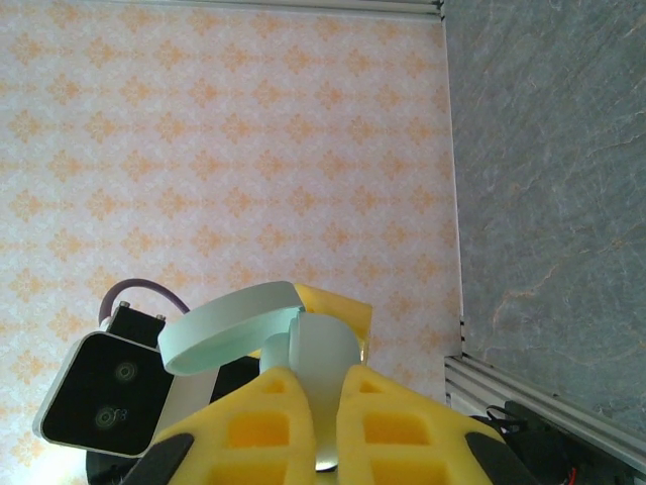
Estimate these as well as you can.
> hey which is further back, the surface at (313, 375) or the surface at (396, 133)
The surface at (396, 133)
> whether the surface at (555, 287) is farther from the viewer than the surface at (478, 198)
No
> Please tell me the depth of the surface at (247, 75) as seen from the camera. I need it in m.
About 0.773 meters
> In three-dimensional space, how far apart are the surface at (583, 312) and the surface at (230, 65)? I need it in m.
About 0.718 meters
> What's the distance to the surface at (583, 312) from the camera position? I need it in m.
About 0.442 meters
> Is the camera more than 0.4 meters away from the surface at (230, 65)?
Yes
